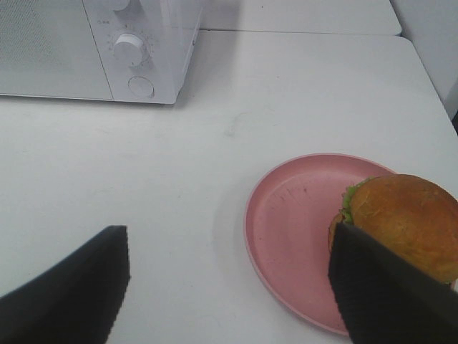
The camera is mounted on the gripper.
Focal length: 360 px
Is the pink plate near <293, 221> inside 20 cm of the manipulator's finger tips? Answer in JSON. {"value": false}
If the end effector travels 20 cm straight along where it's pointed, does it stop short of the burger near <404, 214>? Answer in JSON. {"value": false}
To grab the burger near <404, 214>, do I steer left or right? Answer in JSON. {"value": "right"}
